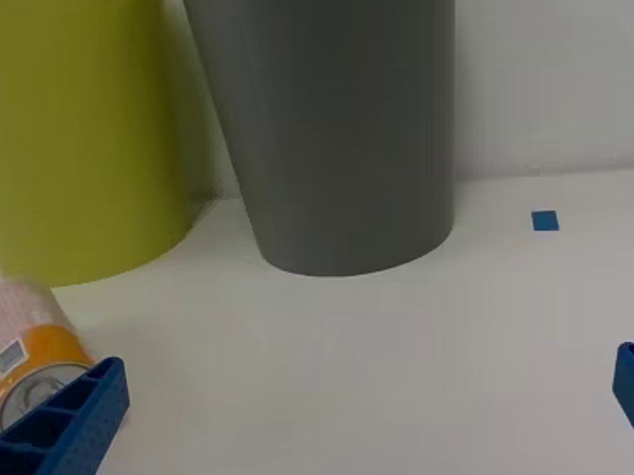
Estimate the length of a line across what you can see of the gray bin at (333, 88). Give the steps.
Real size ≈ 16.4 cm
Edges: (218, 116), (453, 90)
Apparent size = √((453 - 218)² + (116 - 90)²) = 236 px
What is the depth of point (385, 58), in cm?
41.0
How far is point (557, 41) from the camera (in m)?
0.565
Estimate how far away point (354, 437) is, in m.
0.308
